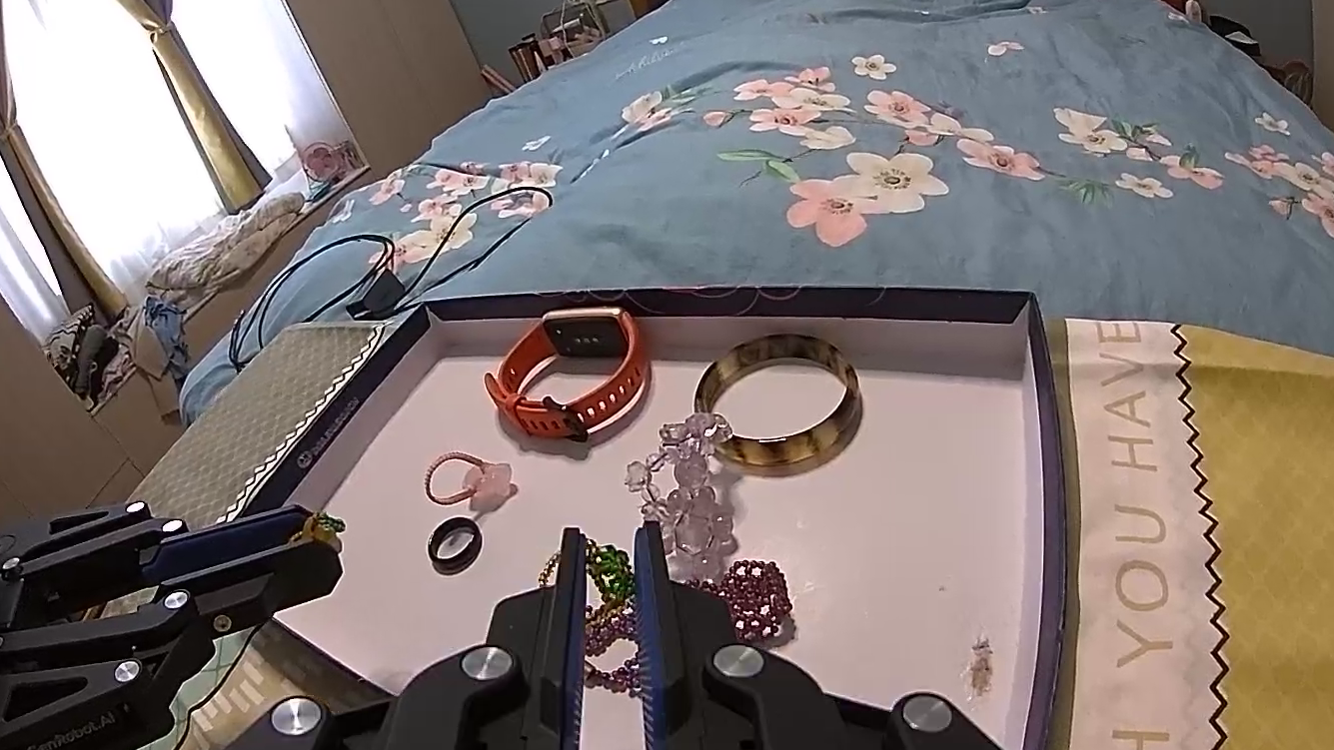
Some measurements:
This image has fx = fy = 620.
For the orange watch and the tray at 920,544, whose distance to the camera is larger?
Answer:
The orange watch.
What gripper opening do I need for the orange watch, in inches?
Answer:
~2.6 inches.
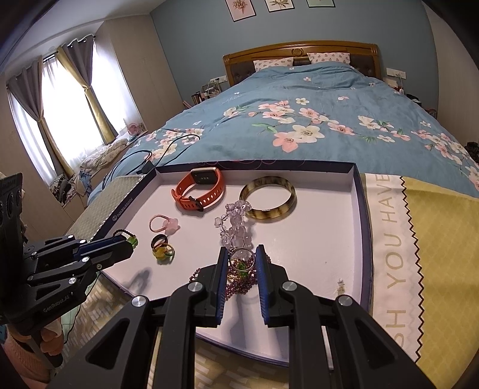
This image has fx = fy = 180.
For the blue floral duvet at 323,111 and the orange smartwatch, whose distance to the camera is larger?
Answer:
The blue floral duvet.
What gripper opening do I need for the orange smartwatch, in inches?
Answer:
~2.6 inches.
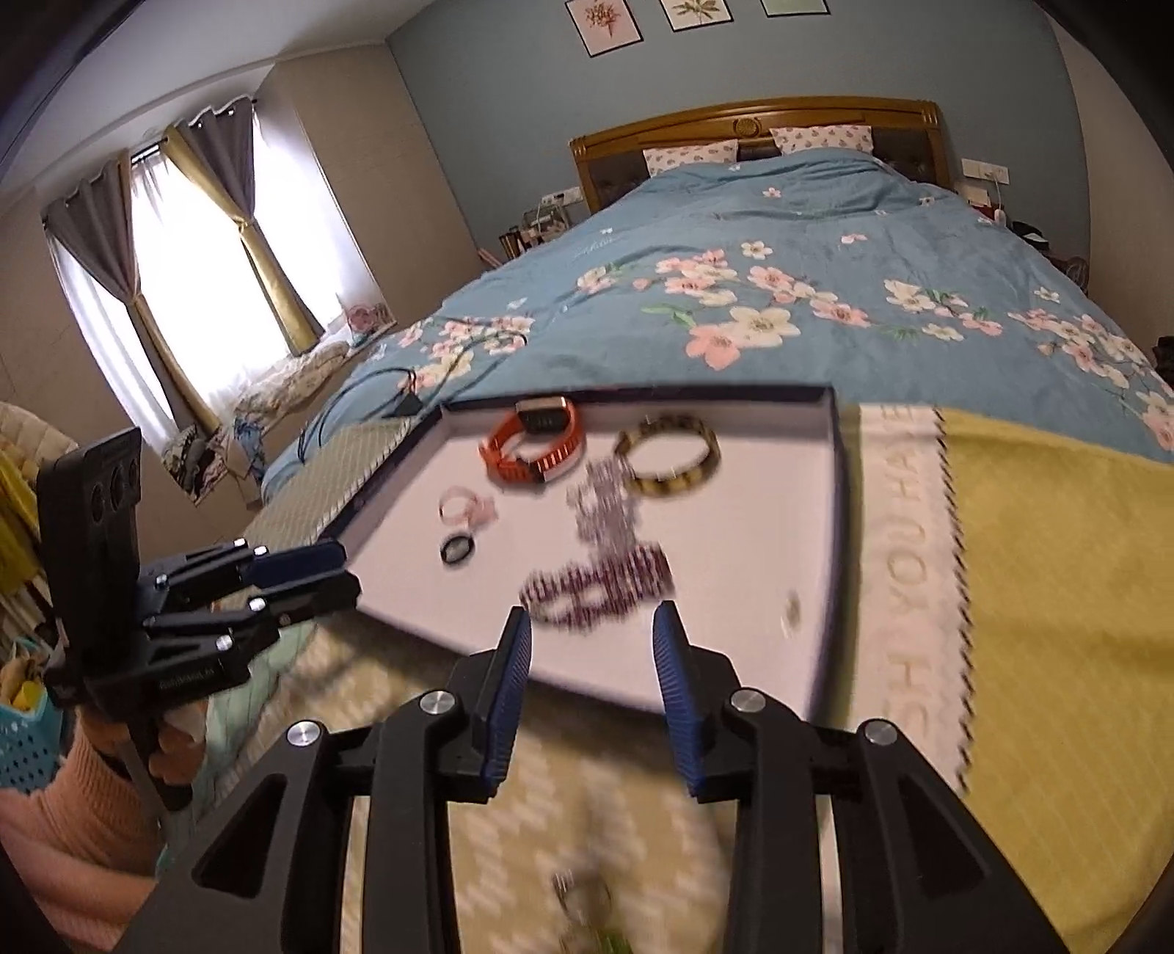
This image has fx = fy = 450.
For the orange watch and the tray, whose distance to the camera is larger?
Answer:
The orange watch.
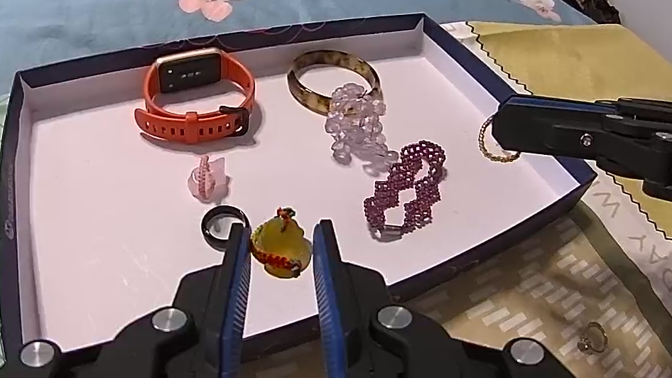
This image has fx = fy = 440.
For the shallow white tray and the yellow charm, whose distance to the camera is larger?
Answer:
The shallow white tray.
